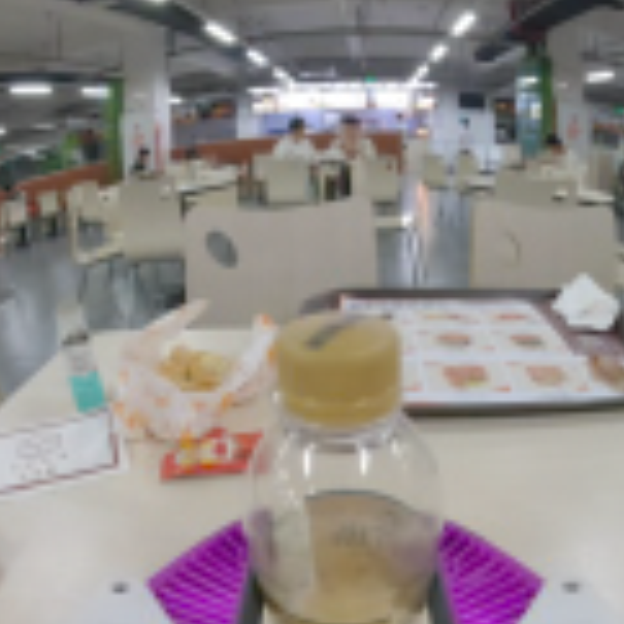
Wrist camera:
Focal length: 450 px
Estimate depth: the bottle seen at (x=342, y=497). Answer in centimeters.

9 cm

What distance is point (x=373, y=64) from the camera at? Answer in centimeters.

686 cm

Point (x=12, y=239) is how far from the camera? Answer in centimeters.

549 cm

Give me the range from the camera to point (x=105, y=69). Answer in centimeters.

605 cm

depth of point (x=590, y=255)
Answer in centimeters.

76 cm

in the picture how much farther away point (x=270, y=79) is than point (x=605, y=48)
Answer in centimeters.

205 cm

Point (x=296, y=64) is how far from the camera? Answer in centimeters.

696 cm

